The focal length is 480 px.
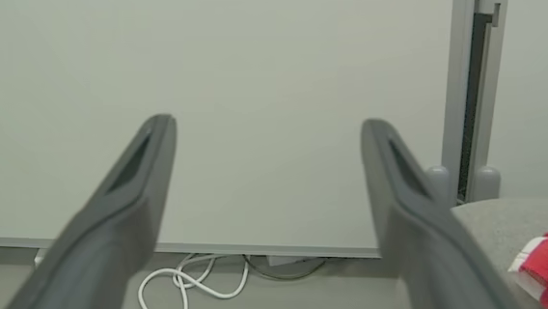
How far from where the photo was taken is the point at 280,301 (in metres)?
0.870

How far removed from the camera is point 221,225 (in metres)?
0.877

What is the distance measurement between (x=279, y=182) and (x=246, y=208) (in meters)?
0.080

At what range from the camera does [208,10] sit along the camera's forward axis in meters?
0.705

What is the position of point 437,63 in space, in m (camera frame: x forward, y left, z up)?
(0.704, -0.245, 0.137)

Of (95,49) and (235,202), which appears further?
(235,202)

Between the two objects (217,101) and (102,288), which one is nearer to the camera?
(102,288)

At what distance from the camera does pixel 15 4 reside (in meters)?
0.735

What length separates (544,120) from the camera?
72.1 cm

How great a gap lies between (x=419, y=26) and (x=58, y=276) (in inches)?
27.16

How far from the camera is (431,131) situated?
2.470ft

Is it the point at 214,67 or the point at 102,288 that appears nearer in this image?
the point at 102,288

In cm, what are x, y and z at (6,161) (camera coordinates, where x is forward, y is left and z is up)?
(87.1, 49.6, -1.3)

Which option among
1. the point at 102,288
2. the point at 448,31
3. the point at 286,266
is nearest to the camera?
the point at 102,288

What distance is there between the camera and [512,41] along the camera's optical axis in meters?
0.674

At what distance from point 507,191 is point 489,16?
292 millimetres

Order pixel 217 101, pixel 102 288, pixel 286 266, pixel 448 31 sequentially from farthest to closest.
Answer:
pixel 286 266 > pixel 217 101 > pixel 448 31 > pixel 102 288

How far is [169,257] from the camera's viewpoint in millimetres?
989

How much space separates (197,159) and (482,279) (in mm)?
771

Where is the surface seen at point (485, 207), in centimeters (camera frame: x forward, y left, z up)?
(48.8, -21.5, -5.3)

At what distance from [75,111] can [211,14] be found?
301mm

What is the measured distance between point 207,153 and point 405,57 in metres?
0.361

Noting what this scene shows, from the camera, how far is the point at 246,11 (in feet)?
2.297
